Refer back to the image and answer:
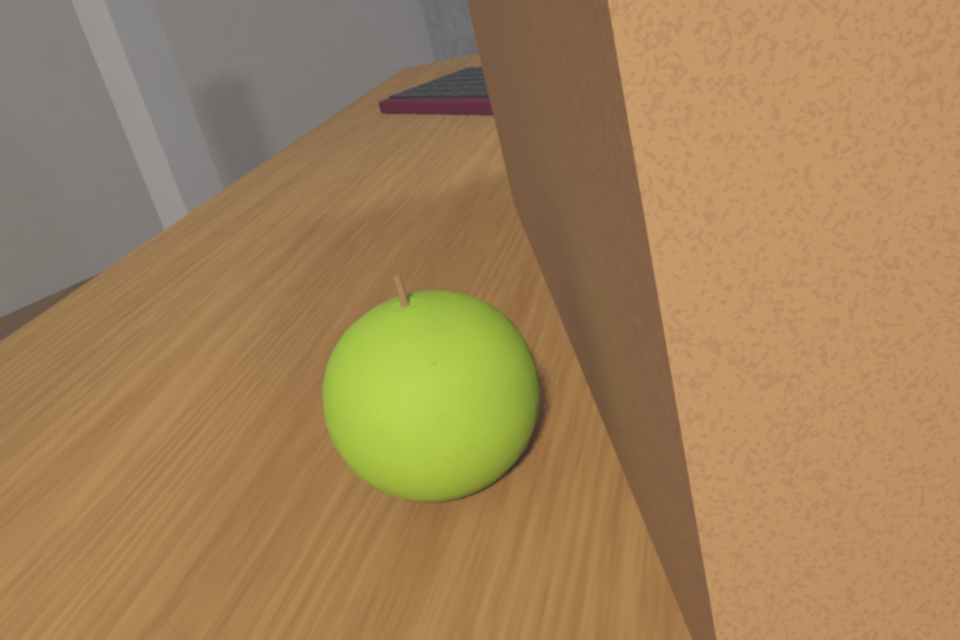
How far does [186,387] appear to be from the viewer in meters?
0.41

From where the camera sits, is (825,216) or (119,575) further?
(119,575)

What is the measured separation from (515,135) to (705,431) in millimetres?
247

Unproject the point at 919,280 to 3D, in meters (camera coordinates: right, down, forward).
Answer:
(0.071, -0.006, 0.142)

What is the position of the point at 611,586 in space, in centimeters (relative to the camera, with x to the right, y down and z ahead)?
(3.4, 6.9, 22.9)

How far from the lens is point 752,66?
0.416ft

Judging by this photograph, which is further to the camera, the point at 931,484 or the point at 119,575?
the point at 119,575

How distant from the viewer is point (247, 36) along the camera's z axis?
3680 mm

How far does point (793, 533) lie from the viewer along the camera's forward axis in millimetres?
161

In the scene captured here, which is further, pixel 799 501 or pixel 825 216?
pixel 799 501

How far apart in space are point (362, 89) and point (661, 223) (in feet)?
13.67

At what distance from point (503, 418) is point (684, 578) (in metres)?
0.08

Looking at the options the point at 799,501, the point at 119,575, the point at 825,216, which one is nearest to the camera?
the point at 825,216

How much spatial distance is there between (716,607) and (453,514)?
120mm

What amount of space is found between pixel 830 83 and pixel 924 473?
7.4cm

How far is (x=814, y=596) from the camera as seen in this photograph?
167mm

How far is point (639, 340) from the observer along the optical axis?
171mm

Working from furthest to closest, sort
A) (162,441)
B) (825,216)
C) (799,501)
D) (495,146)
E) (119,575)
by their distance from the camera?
(495,146), (162,441), (119,575), (799,501), (825,216)

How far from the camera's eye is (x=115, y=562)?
29.4 centimetres

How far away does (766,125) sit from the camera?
0.428 feet

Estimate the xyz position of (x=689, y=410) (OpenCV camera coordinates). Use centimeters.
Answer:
(3.5, 1.5, 14.9)

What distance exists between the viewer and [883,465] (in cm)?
15.6

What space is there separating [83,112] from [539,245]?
330.7 cm
